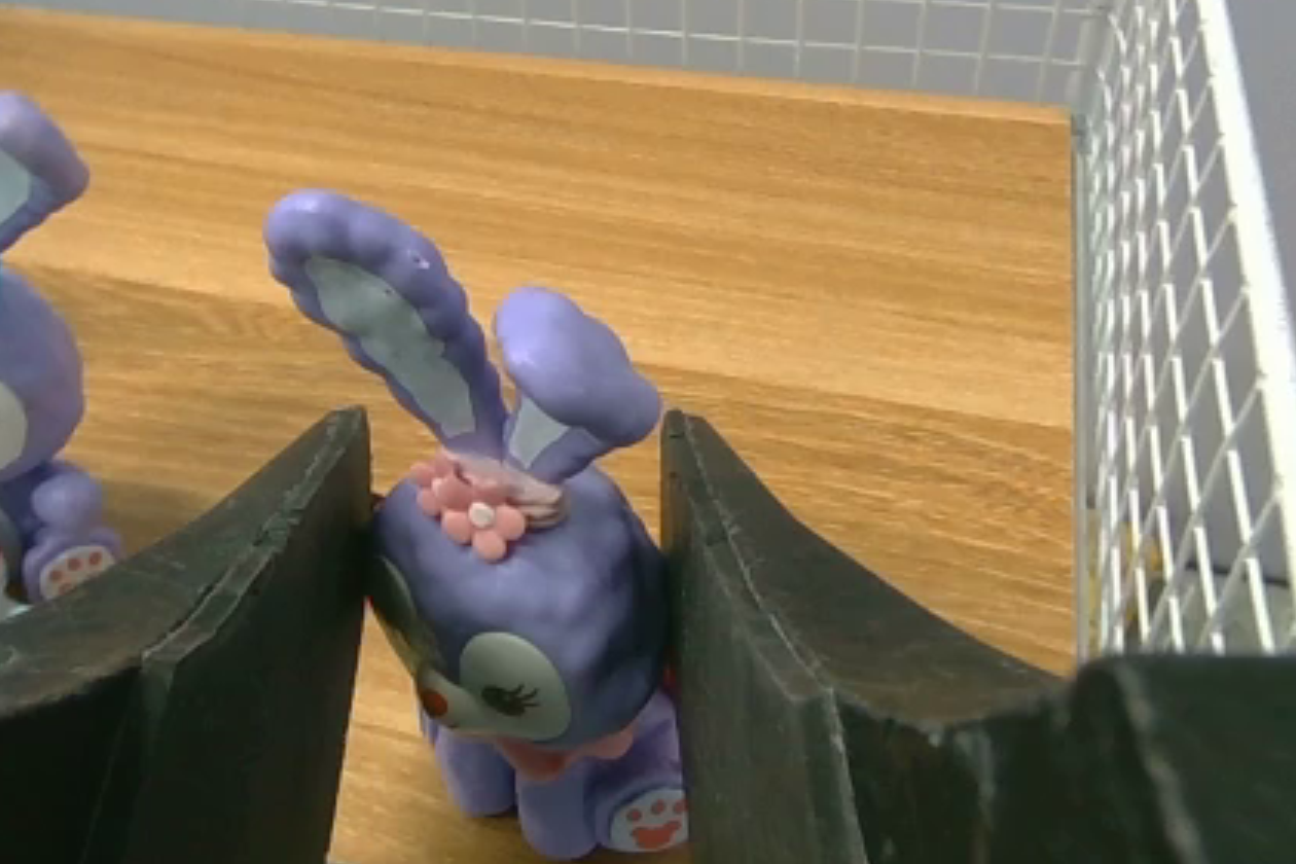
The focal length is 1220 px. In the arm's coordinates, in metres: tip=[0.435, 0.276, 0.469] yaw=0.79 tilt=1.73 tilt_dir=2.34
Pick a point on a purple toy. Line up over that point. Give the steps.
Purple toy: at (516, 569)
Spot straight below the gripper: (552, 638)
Offset right in the image ≈ 0.003 m
Offset up in the image ≈ -0.027 m, ignoring height (the point only appears above the landing spot because of the viewpoint)
Image right, in the arm's axes = (cos(yaw), sin(yaw)) = (cos(0.79), sin(0.79)) = (0.704, 0.710)
Image up, in the arm's axes = (-sin(yaw), cos(yaw)) = (-0.710, 0.704)
Move = offset right · image right + offset up · image up = 0.003 · (0.704, 0.710) + (-0.027) · (-0.710, 0.704) = (0.021, -0.017) m
Goal = tip + move = (0.435, 0.276) + (0.021, -0.017) = (0.456, 0.259) m
Distance to move = √(0.021² + (-0.017)²) = 0.027 m
Lined up before moving (within 0.02 m)? 0.027 ≥ 0.02, so no
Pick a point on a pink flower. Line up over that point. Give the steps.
Pink flower: at (476, 513)
Spot straight below the gripper: (552, 638)
Offset right in the image ≈ -0.001 m
Offset up in the image ≈ -0.023 m, ignoring height (the point only appears above the landing spot because of the viewpoint)
Image right, in the arm's axes = (cos(yaw), sin(yaw)) = (cos(0.79), sin(0.79)) = (0.704, 0.710)
Image up, in the arm's axes = (-sin(yaw), cos(yaw)) = (-0.710, 0.704)
Move = offset right · image right + offset up · image up = -0.001 · (0.704, 0.710) + (-0.023) · (-0.710, 0.704) = (0.016, -0.017) m
Goal = tip + move = (0.435, 0.276) + (0.016, -0.017) = (0.451, 0.259) m
Distance to move = √(0.016² + (-0.017)²) = 0.023 m
Lined up before moving (within 0.02 m)? 0.023 ≥ 0.02, so no
